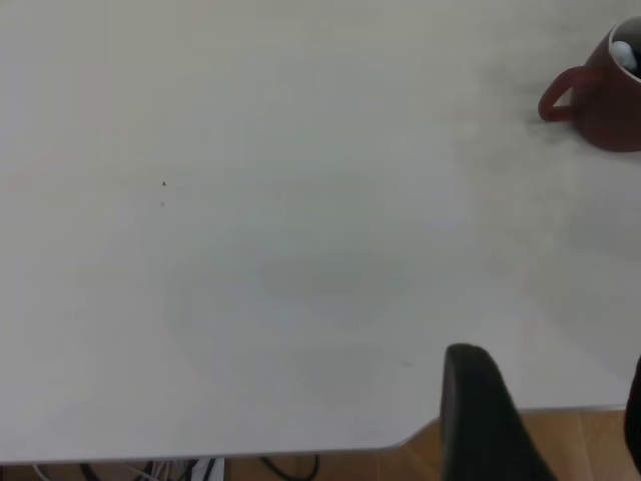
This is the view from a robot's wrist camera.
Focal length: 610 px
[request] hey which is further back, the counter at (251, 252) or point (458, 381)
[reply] The counter at (251, 252) lies farther out.
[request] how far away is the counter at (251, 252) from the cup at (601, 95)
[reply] They're about 312 mm apart.
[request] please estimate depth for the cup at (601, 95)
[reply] That's 501 mm.
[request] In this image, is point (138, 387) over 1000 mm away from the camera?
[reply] no
